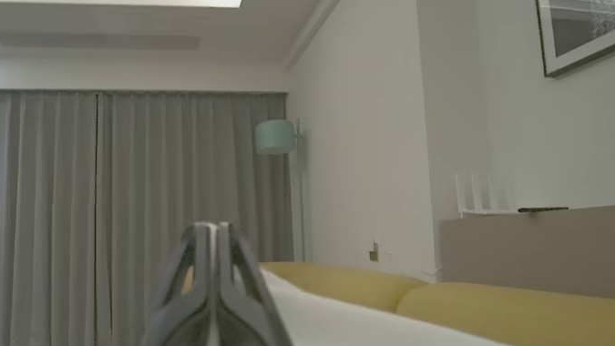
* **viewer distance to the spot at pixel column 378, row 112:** 2304 millimeters
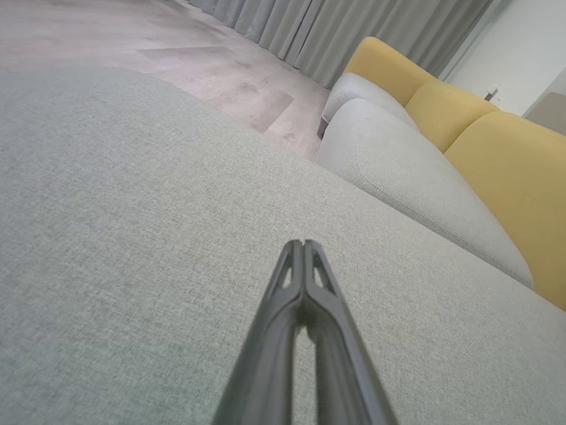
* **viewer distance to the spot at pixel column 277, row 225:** 248 millimeters
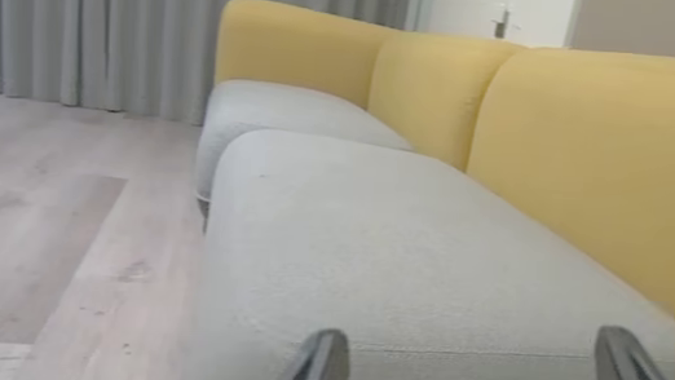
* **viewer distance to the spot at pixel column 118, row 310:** 1300 millimeters
